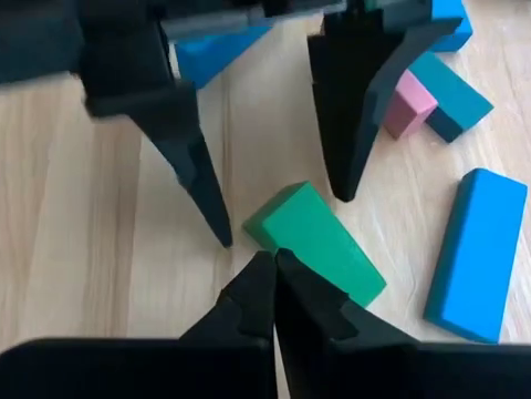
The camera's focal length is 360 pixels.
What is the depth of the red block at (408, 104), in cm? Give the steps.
Actual size ≈ 2.6 cm
Opposite edges: (388, 130), (423, 86)
Apparent size = √((423 - 388)² + (130 - 86)²) = 56 px
Distance = focal length × actual size / apparent size = 360 × 2.6 / 56 = 16.7 cm
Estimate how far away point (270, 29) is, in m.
0.215
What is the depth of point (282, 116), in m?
0.193
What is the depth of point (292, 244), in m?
0.146
